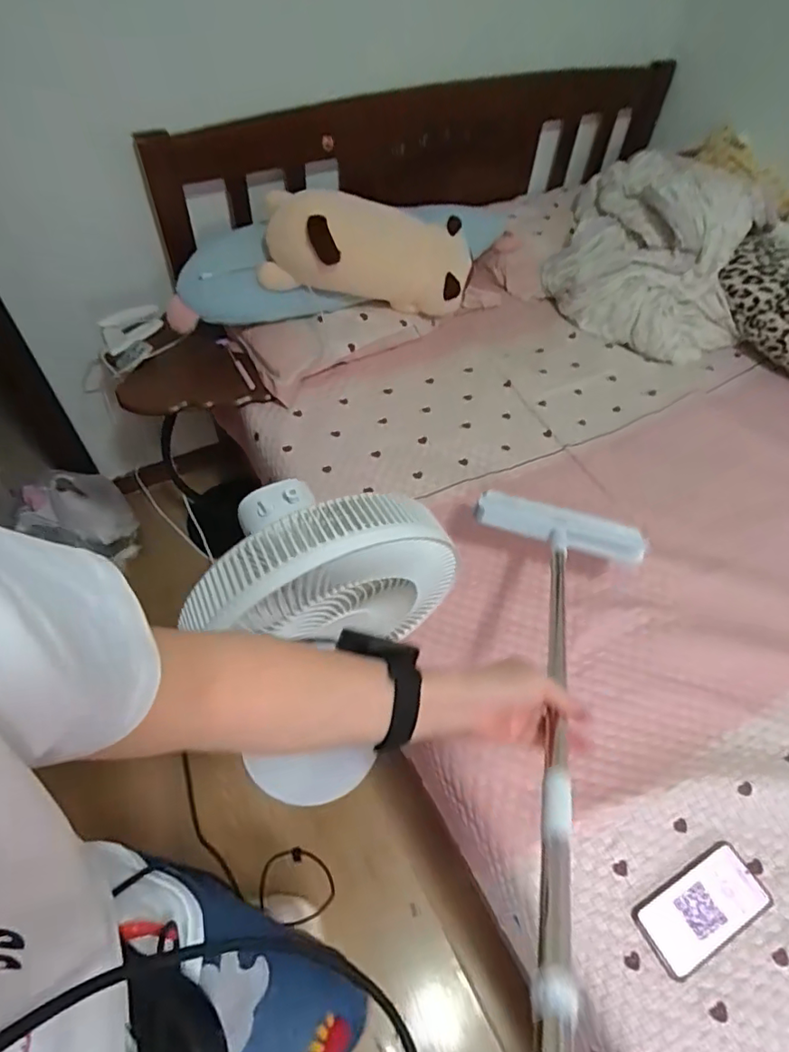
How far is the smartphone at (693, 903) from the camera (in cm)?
67.3
